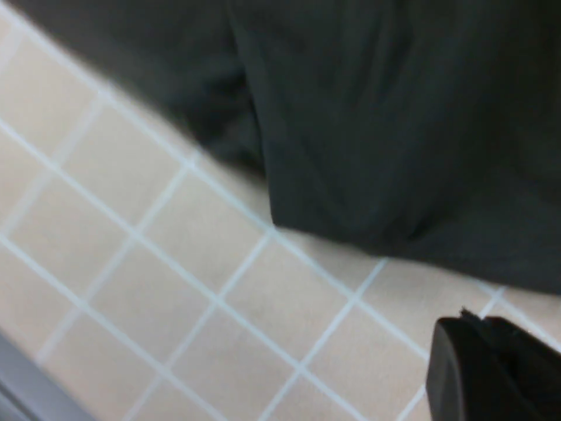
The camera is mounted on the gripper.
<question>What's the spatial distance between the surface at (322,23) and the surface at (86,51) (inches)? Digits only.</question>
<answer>4.2</answer>
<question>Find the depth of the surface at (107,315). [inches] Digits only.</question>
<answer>9.6</answer>
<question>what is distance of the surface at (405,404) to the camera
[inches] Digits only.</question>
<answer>9.3</answer>
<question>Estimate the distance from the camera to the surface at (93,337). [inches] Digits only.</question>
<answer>9.6</answer>
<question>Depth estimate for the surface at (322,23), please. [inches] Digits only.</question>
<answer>9.1</answer>
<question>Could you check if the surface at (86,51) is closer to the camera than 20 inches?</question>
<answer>Yes.</answer>
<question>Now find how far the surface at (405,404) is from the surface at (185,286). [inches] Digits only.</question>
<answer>4.4</answer>
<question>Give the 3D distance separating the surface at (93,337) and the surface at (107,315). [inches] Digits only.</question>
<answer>0.5</answer>
